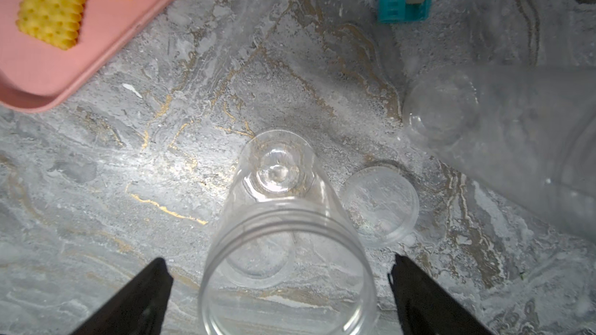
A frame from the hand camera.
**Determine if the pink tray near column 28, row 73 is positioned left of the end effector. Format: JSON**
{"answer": true}

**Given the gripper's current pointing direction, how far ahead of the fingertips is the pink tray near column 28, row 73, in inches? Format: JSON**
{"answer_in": 4.2}

